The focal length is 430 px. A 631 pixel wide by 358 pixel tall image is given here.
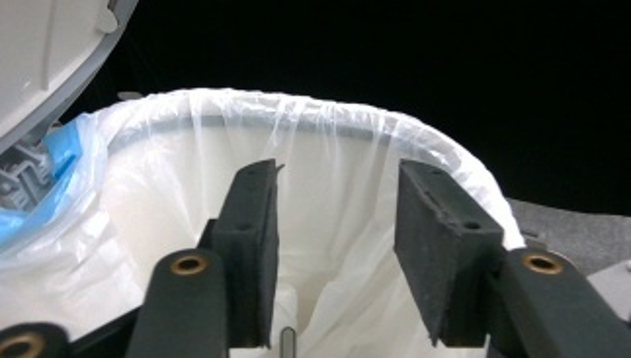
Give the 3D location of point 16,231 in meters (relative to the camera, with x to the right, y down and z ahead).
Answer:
(-0.116, 0.021, 0.161)

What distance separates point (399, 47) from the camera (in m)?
0.71

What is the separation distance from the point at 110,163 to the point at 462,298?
193 millimetres

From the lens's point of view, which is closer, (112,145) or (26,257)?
(26,257)

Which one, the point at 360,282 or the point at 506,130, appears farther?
the point at 506,130

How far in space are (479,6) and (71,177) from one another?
66.7 cm

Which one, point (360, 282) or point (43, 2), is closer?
point (43, 2)

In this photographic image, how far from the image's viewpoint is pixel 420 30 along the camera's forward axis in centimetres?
68.9

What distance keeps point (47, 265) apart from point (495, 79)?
74.9cm

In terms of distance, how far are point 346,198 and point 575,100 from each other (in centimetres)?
71.5

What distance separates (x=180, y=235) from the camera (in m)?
0.26

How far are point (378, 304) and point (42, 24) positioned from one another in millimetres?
222

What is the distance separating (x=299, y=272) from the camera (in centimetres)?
28.5

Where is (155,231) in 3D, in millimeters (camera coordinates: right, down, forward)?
(-95, 31, 250)

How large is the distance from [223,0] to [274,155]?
0.51 meters

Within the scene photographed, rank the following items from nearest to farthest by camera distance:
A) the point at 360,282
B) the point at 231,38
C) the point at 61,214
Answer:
the point at 61,214 < the point at 360,282 < the point at 231,38

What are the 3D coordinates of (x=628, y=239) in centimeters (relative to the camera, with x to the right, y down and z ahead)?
(93.1, 18.0, 128.4)

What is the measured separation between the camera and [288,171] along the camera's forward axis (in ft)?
0.83

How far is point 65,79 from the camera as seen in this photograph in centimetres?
19.7

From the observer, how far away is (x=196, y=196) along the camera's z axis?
0.847 feet

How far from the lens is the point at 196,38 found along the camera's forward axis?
71.1 cm

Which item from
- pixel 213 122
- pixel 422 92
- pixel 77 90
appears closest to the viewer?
pixel 77 90

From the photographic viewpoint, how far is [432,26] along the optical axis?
68.5cm
